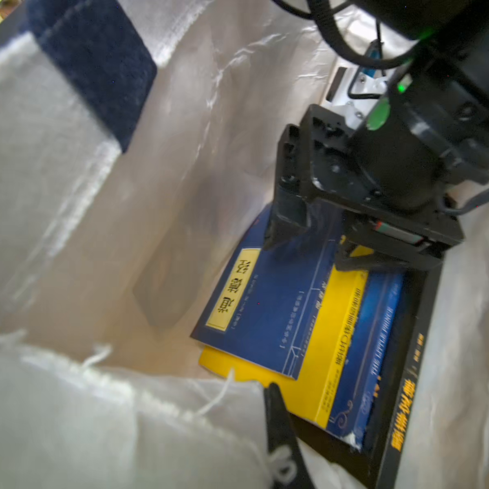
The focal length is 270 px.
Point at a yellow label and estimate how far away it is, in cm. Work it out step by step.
Location: (239, 277)
Edges: (215, 328), (253, 248)
Size in the image = sqrt((253 - 215)^2 + (328 - 248)^2) = 89 px
True size ≈ 8.5 cm
Depth = focal length * true size / size in the image = 270 * 8.5 / 89 = 25.8 cm
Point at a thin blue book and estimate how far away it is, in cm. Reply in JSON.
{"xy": [356, 389], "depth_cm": 17.5}
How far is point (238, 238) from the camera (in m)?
0.307
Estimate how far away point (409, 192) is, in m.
0.136
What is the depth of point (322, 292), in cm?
22.1
